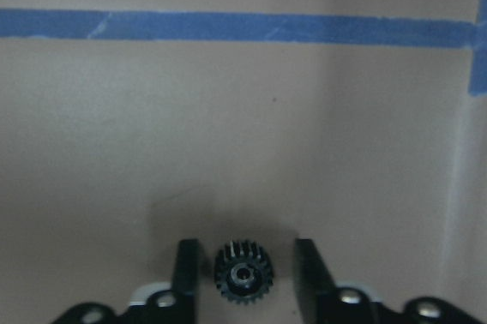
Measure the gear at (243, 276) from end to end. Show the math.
Real size: about 2.2 cm
Edges: (243, 241), (243, 303)
Apparent size = 303 - 241 = 62 px
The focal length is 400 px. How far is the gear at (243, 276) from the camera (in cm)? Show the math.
Distance = focal length * real size / apparent size = 400 * 2.2 / 62 = 14.2 cm
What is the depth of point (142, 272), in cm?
15.7
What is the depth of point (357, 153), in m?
0.15
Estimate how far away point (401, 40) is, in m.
0.14
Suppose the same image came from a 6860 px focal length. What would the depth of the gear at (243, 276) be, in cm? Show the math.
Distance = focal length * real size / apparent size = 6860 * 2.2 / 62 = 243.4 cm
